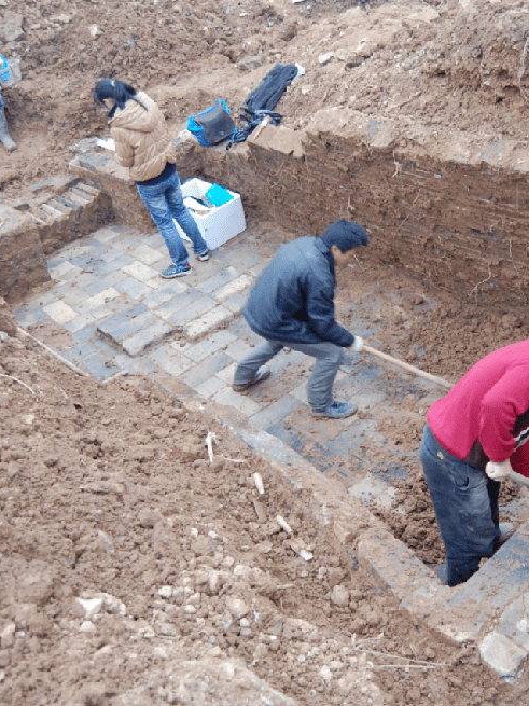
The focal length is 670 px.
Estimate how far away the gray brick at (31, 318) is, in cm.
668.8
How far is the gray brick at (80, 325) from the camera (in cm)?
653.1
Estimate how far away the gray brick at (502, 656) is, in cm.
291.8
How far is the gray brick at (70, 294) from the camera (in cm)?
694.1
